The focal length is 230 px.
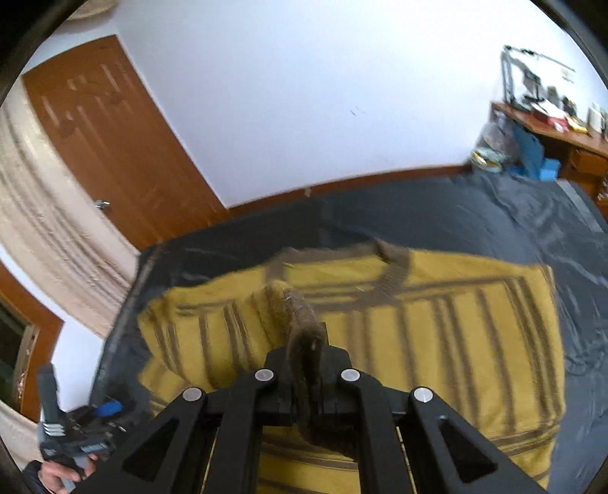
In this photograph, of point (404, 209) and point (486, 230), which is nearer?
point (486, 230)

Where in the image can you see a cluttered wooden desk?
[562,136]

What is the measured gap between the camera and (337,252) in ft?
1.067

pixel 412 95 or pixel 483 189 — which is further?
pixel 412 95

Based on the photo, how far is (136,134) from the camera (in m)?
0.944

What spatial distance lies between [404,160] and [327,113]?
56.7cm

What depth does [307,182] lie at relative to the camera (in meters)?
1.549

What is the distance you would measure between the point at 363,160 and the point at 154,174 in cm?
131.8

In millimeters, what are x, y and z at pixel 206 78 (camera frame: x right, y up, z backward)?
(-593, 1085, -947)

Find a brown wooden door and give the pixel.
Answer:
[114,152]

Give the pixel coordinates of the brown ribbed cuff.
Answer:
[304,342]

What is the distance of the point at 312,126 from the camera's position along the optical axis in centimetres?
121.8

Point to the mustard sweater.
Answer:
[436,334]

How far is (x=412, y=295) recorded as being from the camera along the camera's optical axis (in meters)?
0.246

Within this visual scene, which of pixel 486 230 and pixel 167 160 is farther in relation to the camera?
pixel 167 160

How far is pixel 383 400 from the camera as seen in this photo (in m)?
0.064

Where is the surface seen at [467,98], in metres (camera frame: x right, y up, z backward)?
(0.928, 0.962, -0.865)

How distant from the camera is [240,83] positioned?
0.996 m

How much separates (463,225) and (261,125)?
1335 mm

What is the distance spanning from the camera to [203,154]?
4.567 ft

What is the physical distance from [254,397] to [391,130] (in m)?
1.470
